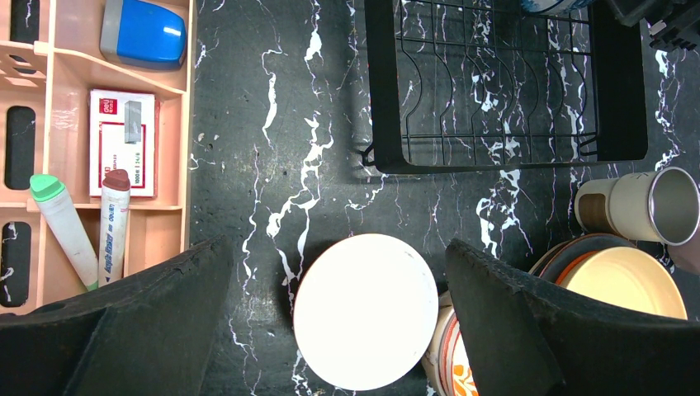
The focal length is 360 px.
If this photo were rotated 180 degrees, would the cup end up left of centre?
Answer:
yes
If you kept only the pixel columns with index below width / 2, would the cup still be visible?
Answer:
no
